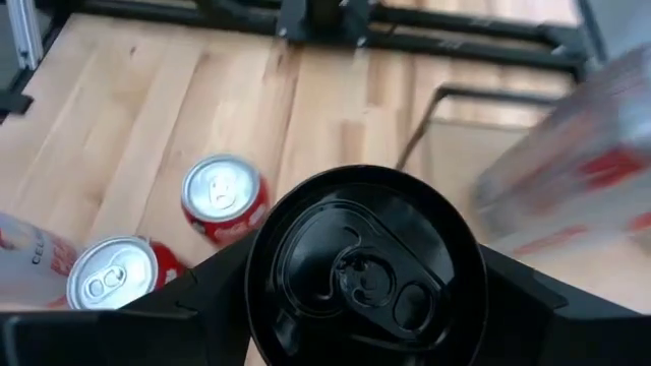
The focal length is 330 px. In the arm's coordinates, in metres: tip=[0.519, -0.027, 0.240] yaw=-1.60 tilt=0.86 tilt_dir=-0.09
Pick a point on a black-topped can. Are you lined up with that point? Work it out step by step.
Black-topped can: at (367, 266)
Where the gripper would land if lowered vertically: (354, 240)
Error right in the image ≈ -0.002 m
Error up in the image ≈ -0.015 m
Image right, in the arm's axes = (cos(yaw), sin(yaw)) = (cos(-1.60), sin(-1.60)) = (-0.029, -1.000)
Image up, in the arm's axes = (-sin(yaw), cos(yaw)) = (1.000, -0.029)
Move = error right × image right + error up × image up = -0.002 × (-0.029, -1.000) + (-0.015) × (1.000, -0.029) = (-0.015, 0.002) m
New position = tip + move = (0.519, -0.027) + (-0.015, 0.002) = (0.504, -0.025) m
Distance to move = √((-0.015)² + 0.002²) = 0.015 m
Lined up (within 0.02 m)? 0.015 < 0.02, so yes
